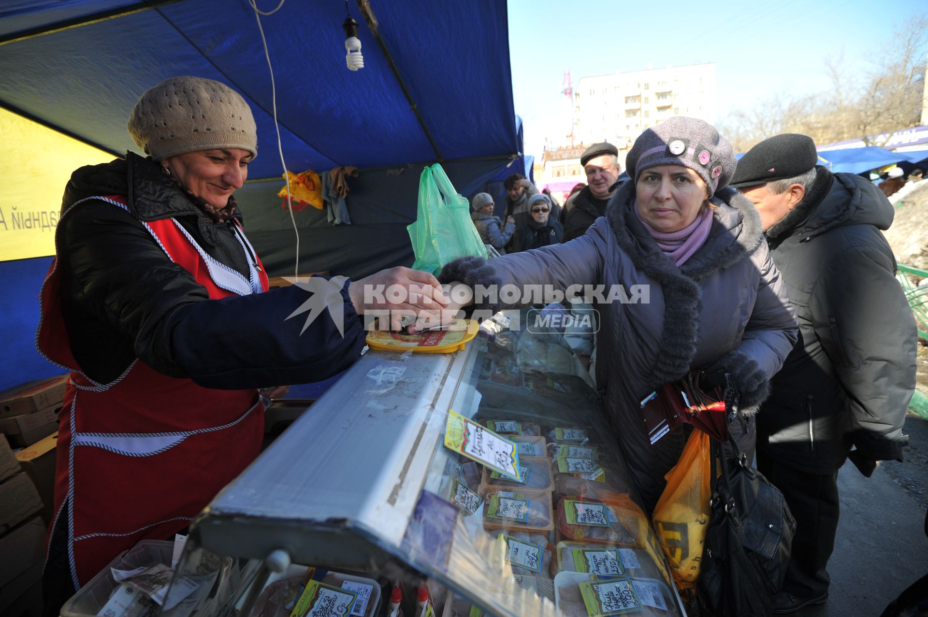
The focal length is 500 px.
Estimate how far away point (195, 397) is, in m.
0.951
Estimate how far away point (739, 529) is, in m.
0.868
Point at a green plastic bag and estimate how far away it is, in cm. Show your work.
Pixel: (442, 223)
Opposite edges: (435, 163), (441, 270)
Span in the image = √((441 − 435)² + (270 − 163)²) = 107 px
Real span ≈ 34.3 cm
Depth = focal length × real span / span in the image = 500 × 34.3 / 107 = 160.3 cm
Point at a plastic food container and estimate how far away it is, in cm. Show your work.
Pixel: (636, 604)
Opposite edges: (554, 590), (673, 599)
Span in the image = √((673 − 554)² + (599 − 590)²) = 119 px
Real span ≈ 19.0 cm
Depth = focal length × real span / span in the image = 500 × 19.0 / 119 = 79.8 cm
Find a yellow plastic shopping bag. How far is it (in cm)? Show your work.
Pixel: (686, 510)
Opposite edges: (678, 586), (695, 430)
Span in the image = √((695 − 678)² + (586 − 430)²) = 157 px
Real span ≈ 29.2 cm
Depth = focal length × real span / span in the image = 500 × 29.2 / 157 = 93.0 cm
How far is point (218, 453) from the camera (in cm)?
99.6
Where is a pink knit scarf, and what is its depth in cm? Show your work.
Pixel: (682, 236)
Opposite edges: (654, 240), (708, 232)
Span in the image = √((708 − 654)² + (240 − 232)²) = 55 px
Real span ≈ 12.3 cm
Depth = focal length × real span / span in the image = 500 × 12.3 / 55 = 111.8 cm
